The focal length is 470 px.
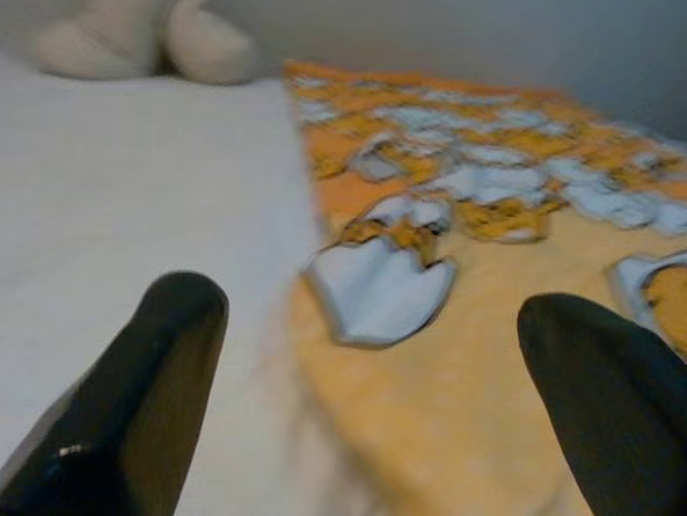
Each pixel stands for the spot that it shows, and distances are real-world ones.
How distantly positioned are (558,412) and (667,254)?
47.0 cm

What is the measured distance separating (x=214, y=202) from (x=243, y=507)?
0.351 m

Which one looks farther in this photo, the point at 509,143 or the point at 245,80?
the point at 245,80

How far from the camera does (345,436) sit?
0.242 metres

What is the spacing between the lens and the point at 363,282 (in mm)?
350

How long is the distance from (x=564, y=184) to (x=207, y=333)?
0.650 m

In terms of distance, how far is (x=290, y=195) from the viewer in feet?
1.776

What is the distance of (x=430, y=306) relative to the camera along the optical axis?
0.342 metres

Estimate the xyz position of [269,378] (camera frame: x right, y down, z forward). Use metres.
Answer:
(-0.047, 0.076, 0.294)

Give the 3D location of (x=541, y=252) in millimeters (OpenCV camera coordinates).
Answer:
(187, -5, 447)

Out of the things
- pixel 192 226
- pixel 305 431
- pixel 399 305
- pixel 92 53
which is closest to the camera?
pixel 305 431

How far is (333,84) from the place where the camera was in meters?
1.100

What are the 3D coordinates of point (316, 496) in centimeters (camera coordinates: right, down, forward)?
(-1.4, 12.1, 23.6)

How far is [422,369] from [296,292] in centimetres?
10.6

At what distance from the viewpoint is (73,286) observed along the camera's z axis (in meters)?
0.362

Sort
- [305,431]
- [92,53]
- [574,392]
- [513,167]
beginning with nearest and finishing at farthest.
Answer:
[574,392] < [305,431] < [513,167] < [92,53]

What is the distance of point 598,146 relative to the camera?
0.854 meters

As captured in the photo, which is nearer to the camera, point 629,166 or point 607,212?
point 607,212

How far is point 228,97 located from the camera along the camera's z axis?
92.9 cm

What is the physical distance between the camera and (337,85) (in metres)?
1.092

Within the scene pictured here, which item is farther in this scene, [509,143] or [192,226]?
[509,143]

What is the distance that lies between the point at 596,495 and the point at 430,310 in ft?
0.861

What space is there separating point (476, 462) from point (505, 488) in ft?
0.056
